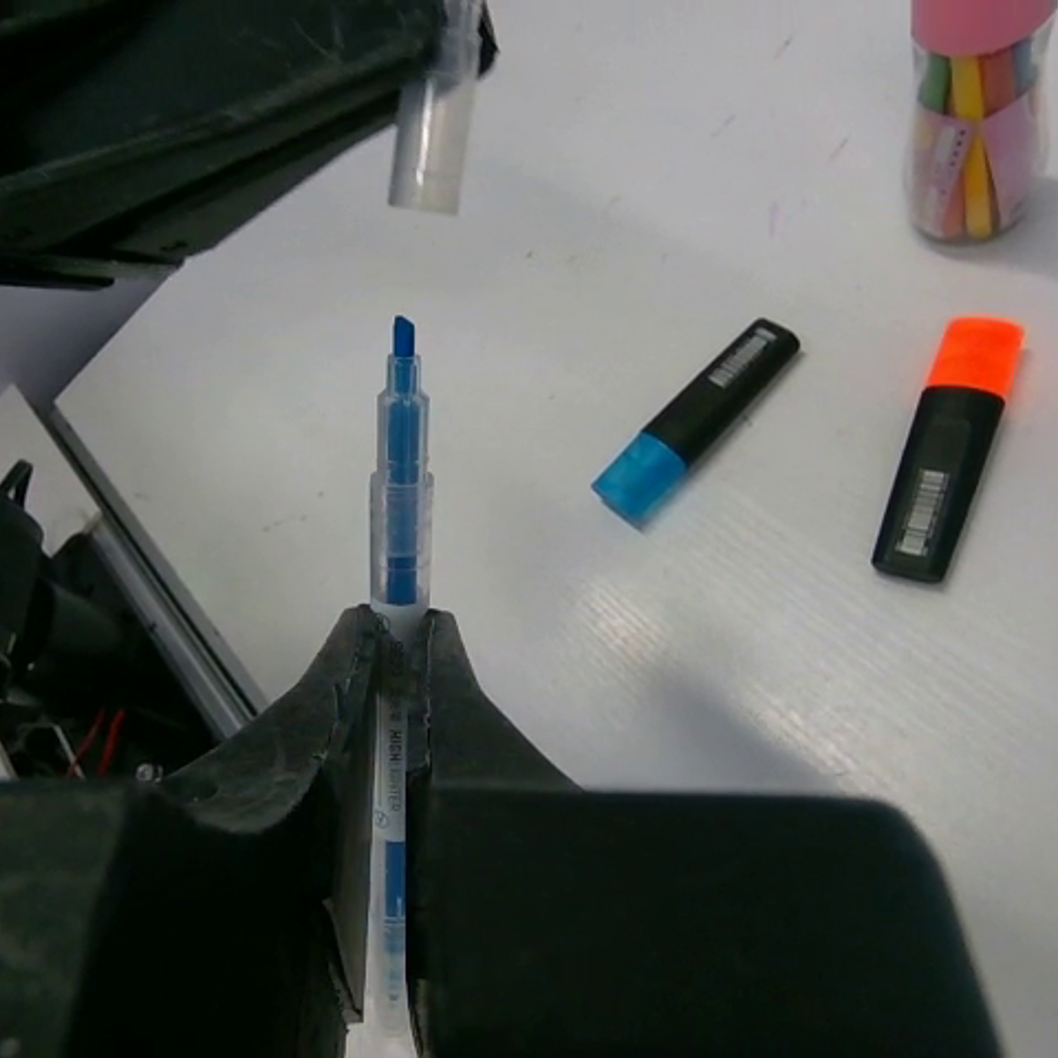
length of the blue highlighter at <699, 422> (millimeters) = 106
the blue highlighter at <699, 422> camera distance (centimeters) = 36.0
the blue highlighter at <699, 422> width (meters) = 0.025
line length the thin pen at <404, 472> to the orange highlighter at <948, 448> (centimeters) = 25.8
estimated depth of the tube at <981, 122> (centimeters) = 30.5
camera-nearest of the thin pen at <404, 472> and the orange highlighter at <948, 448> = thin pen
